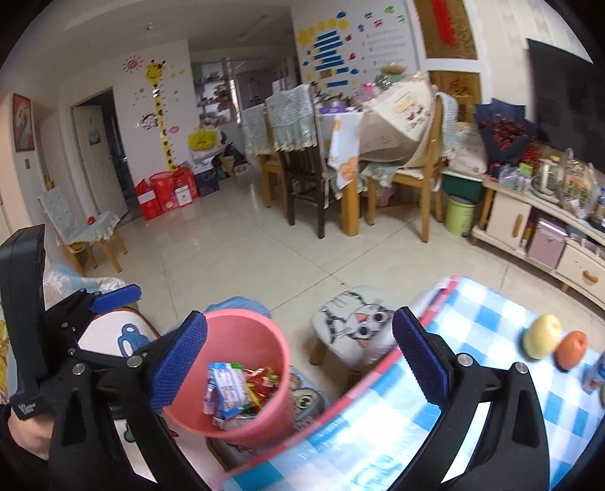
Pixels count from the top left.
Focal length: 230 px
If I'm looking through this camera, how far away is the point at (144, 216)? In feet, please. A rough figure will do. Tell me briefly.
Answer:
Roughly 8 ft.
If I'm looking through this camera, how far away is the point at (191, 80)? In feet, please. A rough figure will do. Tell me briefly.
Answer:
Roughly 8 ft.
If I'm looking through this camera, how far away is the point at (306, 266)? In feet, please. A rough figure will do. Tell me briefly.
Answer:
Roughly 4 ft.
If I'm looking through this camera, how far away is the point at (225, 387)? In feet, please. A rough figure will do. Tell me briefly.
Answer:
Roughly 1 ft.
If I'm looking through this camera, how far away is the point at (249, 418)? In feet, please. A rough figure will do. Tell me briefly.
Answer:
Roughly 1 ft.
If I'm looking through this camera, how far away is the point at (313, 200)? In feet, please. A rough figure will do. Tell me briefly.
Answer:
Roughly 5 ft.
